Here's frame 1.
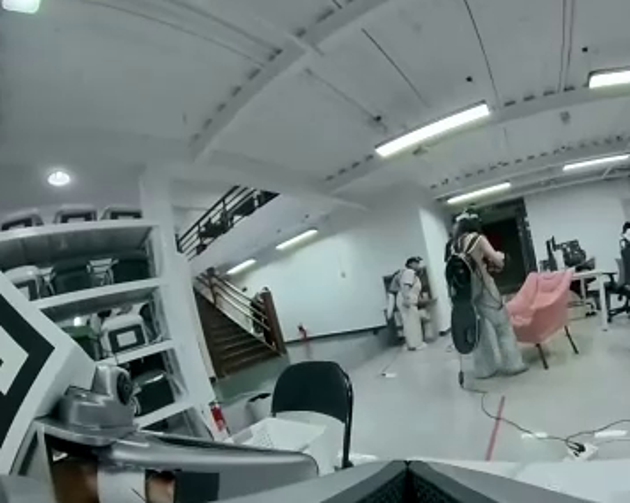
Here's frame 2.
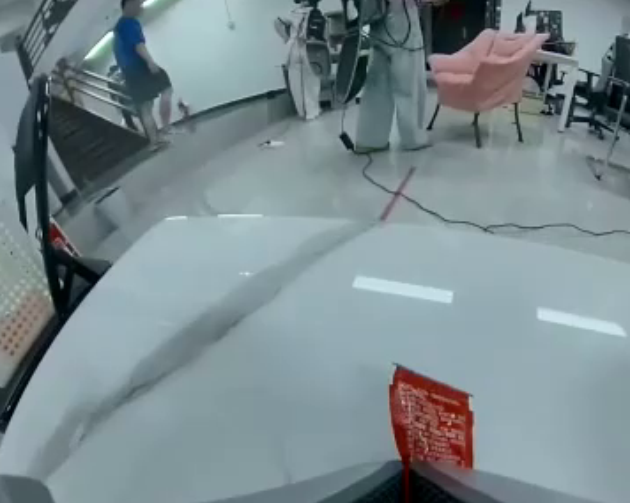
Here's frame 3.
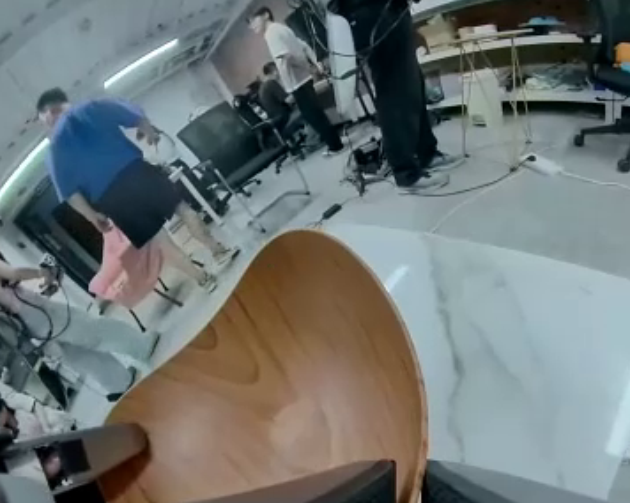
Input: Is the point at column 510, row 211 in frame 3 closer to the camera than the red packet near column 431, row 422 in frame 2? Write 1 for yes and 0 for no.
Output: 0
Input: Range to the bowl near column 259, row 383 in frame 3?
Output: 0.20 metres
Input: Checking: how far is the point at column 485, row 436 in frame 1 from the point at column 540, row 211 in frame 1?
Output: 4.85 metres
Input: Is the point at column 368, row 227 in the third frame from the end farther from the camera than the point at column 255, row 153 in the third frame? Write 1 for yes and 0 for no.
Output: 1
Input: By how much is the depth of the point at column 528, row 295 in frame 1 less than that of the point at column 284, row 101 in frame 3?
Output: 1.21 metres
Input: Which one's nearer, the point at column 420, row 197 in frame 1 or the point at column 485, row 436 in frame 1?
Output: the point at column 485, row 436 in frame 1
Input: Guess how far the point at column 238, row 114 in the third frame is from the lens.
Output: 2.24 metres
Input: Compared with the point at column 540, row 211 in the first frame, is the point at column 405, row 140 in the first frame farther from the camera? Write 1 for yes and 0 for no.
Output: 0
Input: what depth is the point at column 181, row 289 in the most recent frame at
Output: 2.36 metres
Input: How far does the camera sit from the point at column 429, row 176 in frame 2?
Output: 1.38 metres
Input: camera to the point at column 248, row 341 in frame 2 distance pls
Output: 0.20 metres
